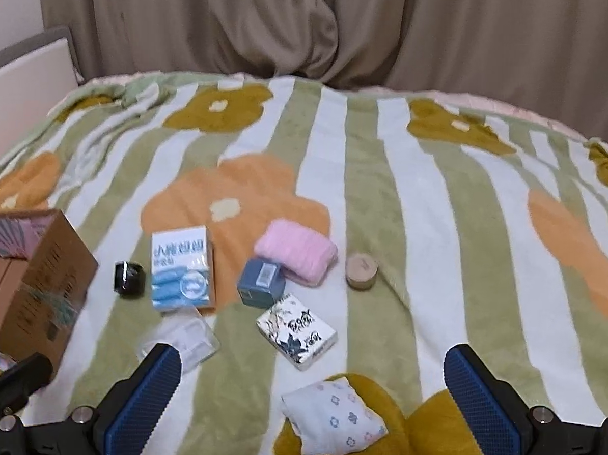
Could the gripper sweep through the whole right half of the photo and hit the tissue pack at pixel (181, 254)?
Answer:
no
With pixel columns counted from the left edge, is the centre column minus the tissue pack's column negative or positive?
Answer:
positive
